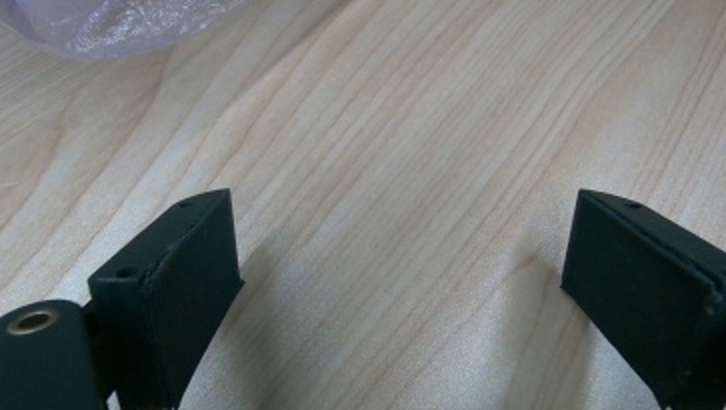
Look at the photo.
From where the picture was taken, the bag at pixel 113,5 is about 144 millimetres away.
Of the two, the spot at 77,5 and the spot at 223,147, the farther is the spot at 77,5.
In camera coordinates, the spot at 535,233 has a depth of 109 millimetres.
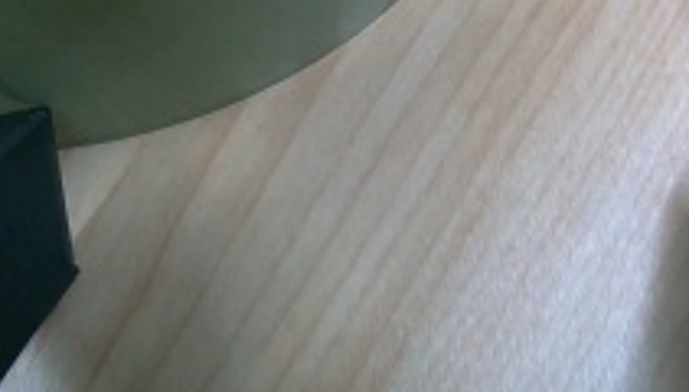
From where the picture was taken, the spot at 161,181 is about 102 millimetres away.
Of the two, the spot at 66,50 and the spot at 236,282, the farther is the spot at 236,282.
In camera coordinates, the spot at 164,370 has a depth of 94 millimetres.
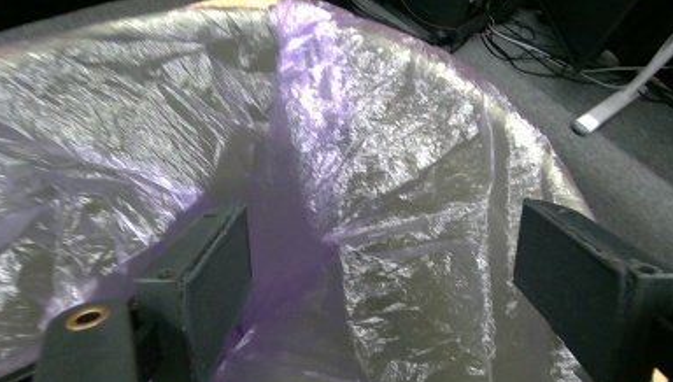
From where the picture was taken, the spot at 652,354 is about 63 millimetres away.
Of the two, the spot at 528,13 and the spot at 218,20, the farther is the spot at 528,13.
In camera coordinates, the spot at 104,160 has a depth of 119 millimetres.
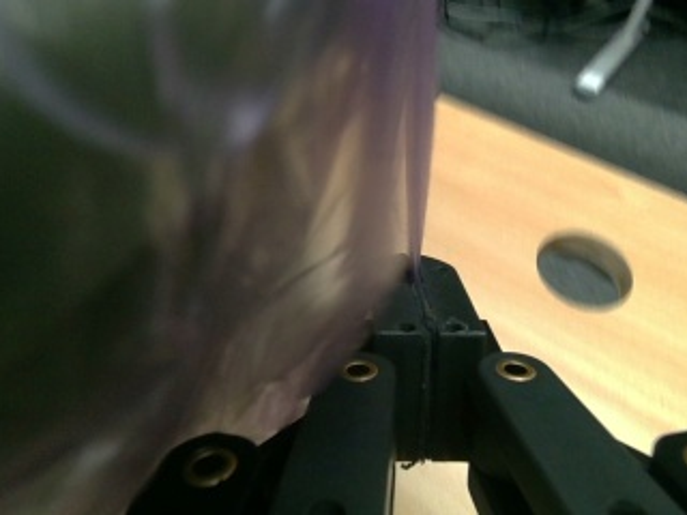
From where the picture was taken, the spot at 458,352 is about 78 millimetres away.
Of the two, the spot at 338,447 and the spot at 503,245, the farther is the spot at 503,245.
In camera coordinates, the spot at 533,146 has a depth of 299 millimetres.
